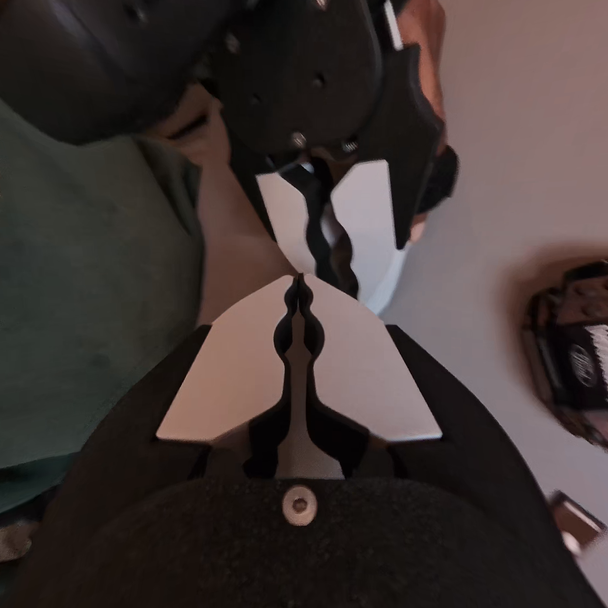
Prompt: More than 3.9 inches between the camera and point (553, 273)? (yes/no)
Response: yes

Prompt: Report the depth value at point (231, 201). A rough figure will do.
Response: ~10 inches

Prompt: Give the depth of point (183, 337) relative to the camera. A rough figure will do.
Response: ~10 inches

Prompt: what depth is point (556, 367) at
A rough figure will do.
Response: ~5 inches

Prompt: What's the depth to point (420, 324)? A rough figure will do.
Response: ~7 inches

Prompt: Camera-to-point (24, 539) range? A rough figure will do.
Response: ~6 inches

